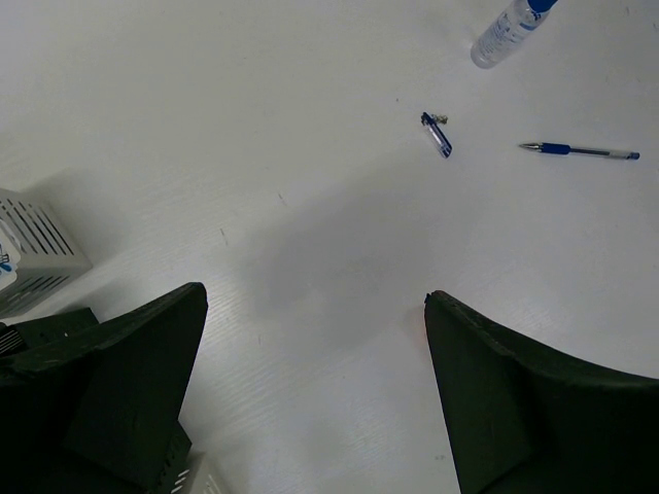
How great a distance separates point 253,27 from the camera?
1.274 ft

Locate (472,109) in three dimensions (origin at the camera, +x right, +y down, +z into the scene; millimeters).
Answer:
(147, -145, 414)

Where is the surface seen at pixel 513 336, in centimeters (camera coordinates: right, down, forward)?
(4.4, 2.0, 9.7)

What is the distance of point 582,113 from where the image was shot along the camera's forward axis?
43.0 centimetres

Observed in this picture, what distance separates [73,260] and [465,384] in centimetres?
33.9

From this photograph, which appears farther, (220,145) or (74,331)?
(220,145)

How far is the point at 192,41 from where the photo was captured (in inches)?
14.97

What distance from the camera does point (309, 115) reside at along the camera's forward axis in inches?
15.43

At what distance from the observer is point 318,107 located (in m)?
0.393

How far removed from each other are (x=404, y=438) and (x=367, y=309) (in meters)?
0.132

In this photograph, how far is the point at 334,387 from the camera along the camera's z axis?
0.384 meters

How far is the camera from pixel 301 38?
1.293 feet

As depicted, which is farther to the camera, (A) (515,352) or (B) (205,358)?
(B) (205,358)

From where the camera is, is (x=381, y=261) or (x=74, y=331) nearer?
(x=74, y=331)

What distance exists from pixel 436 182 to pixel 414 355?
0.173m

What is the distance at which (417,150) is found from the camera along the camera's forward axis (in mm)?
405

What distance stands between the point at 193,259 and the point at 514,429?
1.108 ft

